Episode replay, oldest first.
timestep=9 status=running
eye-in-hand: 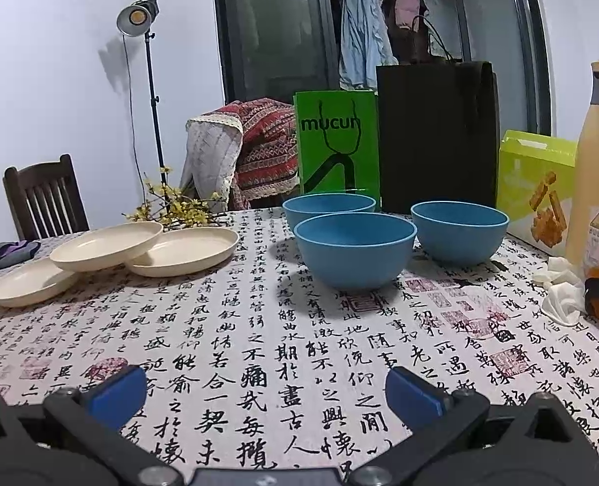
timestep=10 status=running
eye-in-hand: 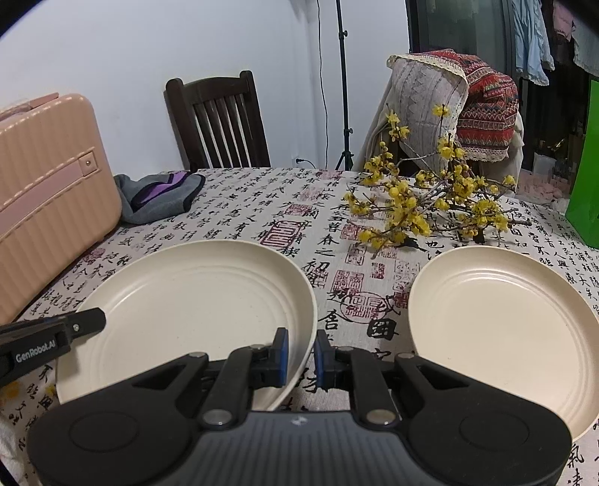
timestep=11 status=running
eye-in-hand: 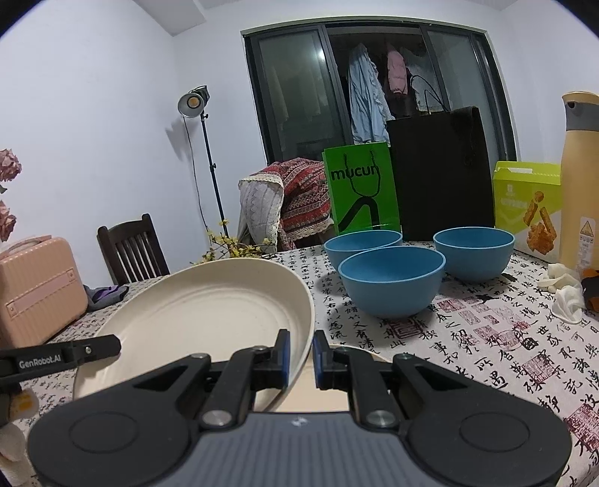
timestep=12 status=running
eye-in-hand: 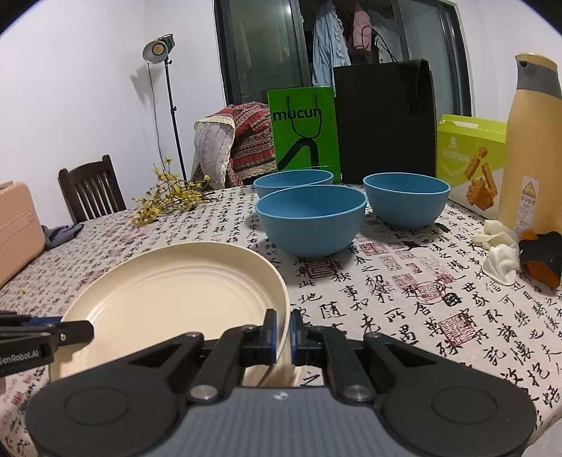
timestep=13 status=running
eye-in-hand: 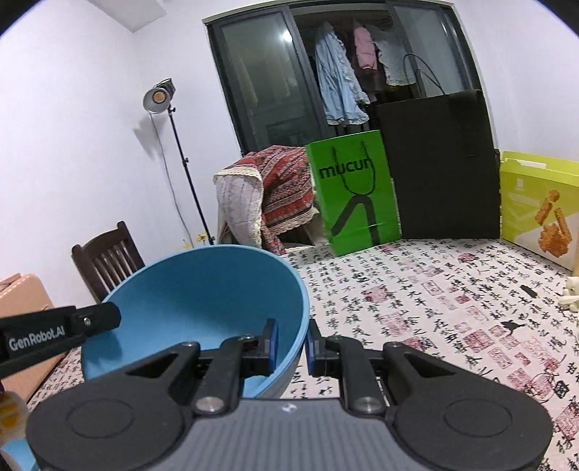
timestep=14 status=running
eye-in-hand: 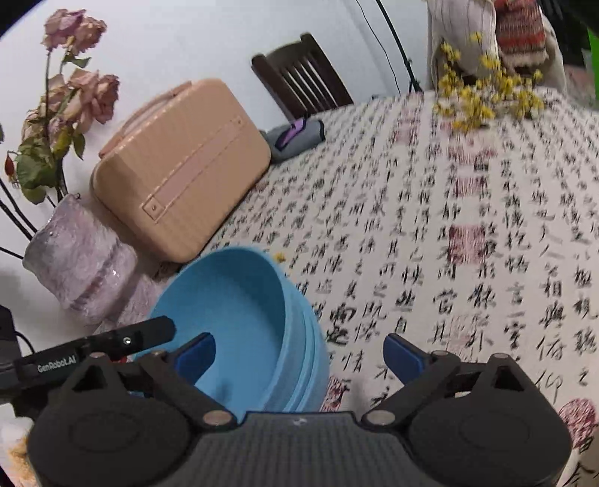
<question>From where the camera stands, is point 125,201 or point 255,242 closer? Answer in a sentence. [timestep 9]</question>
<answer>It's point 255,242.</answer>
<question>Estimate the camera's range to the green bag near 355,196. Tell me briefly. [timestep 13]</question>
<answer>Close to 61 centimeters.</answer>
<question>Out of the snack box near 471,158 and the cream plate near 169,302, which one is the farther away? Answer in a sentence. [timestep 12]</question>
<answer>The snack box is further away.</answer>
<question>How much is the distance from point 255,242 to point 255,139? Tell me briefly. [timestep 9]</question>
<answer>Close to 76 centimeters.</answer>
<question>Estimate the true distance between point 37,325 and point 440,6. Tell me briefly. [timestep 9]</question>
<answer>roughly 348 centimeters</answer>
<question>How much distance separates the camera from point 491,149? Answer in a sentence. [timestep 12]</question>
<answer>It's 35 centimeters away.</answer>
